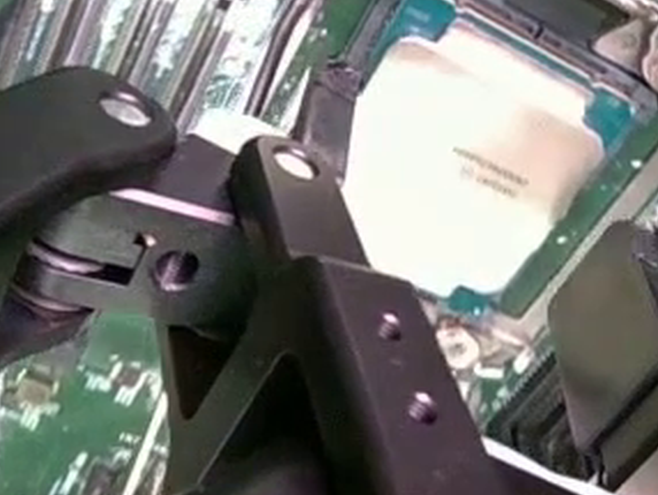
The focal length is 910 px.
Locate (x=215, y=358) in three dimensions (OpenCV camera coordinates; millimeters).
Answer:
(-14, 13, 113)

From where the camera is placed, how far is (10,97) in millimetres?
98

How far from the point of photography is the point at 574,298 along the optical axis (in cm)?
14.7

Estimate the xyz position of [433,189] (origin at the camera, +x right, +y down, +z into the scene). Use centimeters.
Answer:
(1.9, -1.0, 16.1)

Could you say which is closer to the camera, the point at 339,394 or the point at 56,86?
the point at 339,394

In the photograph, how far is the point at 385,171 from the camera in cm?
15.9

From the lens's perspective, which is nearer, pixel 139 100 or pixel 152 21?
pixel 139 100

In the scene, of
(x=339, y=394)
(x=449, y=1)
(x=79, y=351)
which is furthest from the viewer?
(x=79, y=351)

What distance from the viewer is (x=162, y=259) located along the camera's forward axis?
0.352ft

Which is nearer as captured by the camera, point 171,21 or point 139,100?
point 139,100

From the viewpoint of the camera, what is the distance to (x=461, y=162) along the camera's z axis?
15.7 cm

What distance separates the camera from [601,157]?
0.157 metres

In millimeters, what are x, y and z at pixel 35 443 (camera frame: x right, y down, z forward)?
(-67, 45, 213)

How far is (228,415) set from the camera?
0.098m

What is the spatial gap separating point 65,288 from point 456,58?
0.075 metres

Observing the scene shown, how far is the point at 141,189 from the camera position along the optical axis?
102 millimetres

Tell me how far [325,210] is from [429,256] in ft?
0.220

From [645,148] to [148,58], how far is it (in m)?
0.089

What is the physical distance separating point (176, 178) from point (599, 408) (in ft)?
0.220

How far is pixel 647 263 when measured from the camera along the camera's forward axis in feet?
0.450

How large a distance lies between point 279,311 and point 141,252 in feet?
0.067

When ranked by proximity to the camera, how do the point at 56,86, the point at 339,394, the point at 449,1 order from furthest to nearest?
the point at 449,1
the point at 56,86
the point at 339,394
